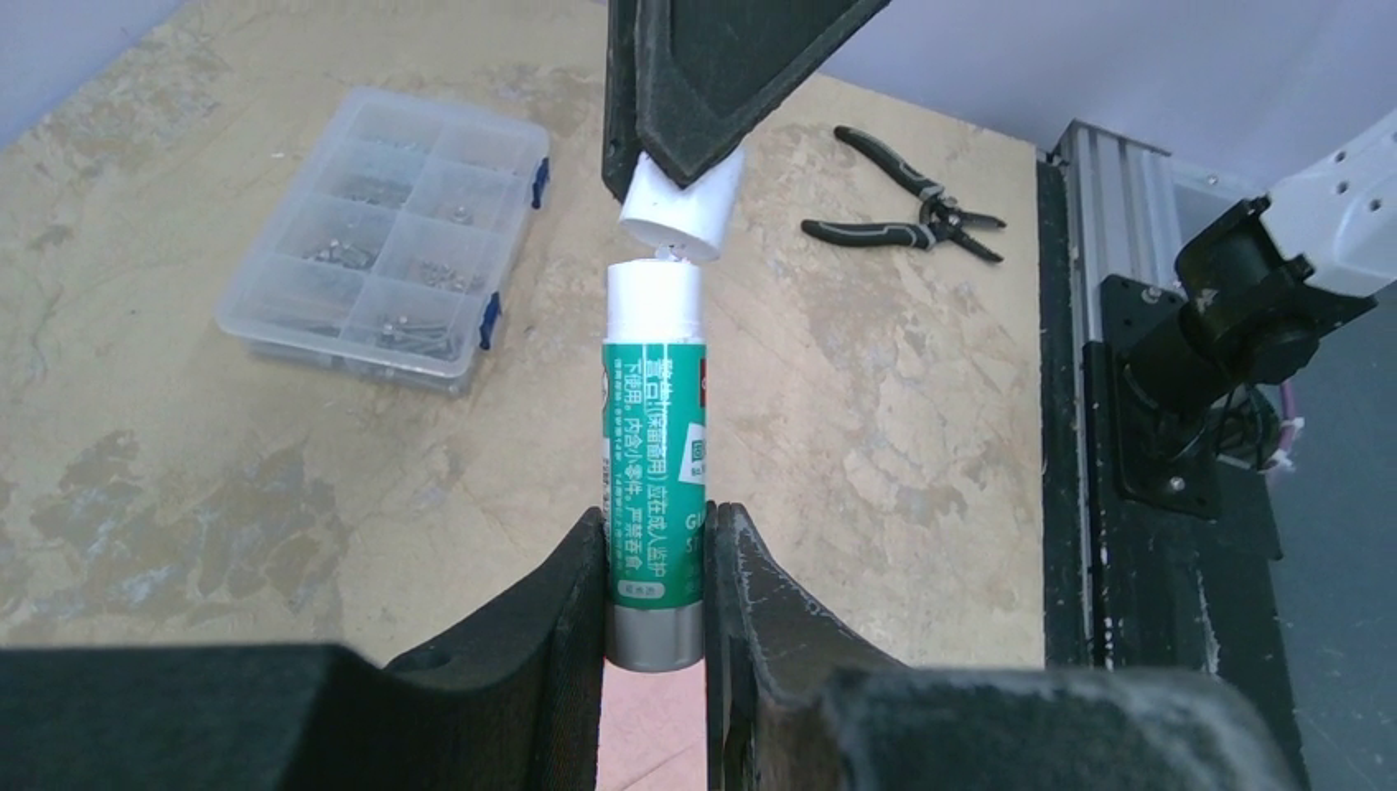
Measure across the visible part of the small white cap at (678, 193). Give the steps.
Physical size ≈ 1.9 cm
Opposite edges: (633, 181), (731, 208)
Apparent size = sqrt((731 - 633)^2 + (208 - 181)^2) = 102 px
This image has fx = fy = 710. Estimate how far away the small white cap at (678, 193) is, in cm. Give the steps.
Distance from the camera = focal length * physical size / apparent size = 710 * 1.9 / 102 = 13.2 cm
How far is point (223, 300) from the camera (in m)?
0.376
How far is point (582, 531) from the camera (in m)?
0.126
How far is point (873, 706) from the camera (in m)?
0.033
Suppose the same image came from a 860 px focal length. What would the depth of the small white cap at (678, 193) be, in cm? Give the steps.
Distance from the camera = focal length * physical size / apparent size = 860 * 1.9 / 102 = 16.0 cm
